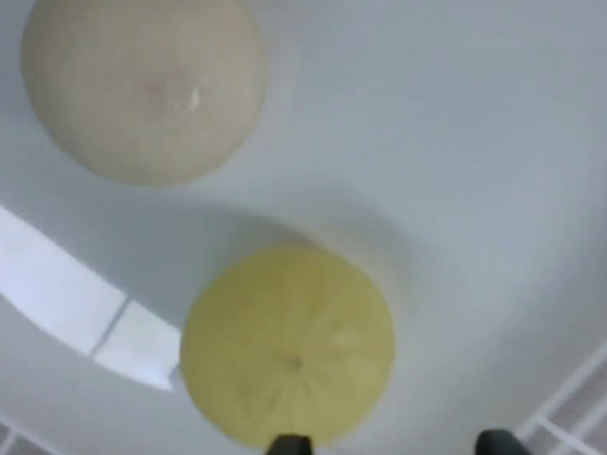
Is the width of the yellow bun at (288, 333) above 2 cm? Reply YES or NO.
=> YES
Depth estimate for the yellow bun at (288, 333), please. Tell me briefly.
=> Looks like 17.4 cm.
